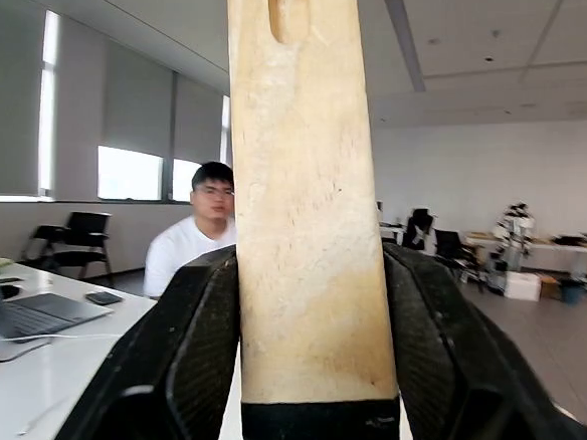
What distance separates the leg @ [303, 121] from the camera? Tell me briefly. Looks like 8.2 cm.
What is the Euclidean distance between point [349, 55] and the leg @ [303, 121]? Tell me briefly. Around 2.2 cm.
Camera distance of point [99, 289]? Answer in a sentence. I'd say 113.1 cm.
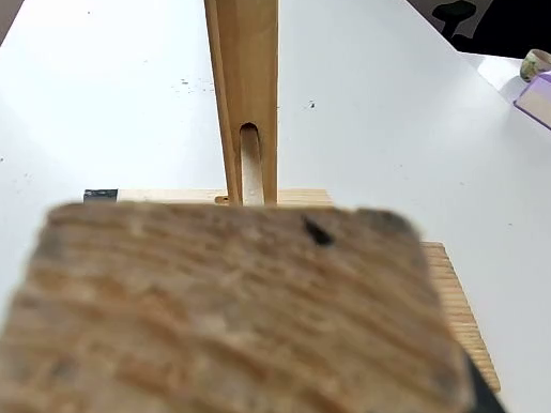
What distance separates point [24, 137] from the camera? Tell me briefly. Looks like 32.8 cm.
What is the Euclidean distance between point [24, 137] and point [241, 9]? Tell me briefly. Around 34.3 cm.
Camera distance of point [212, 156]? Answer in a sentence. I'd say 35.7 cm.
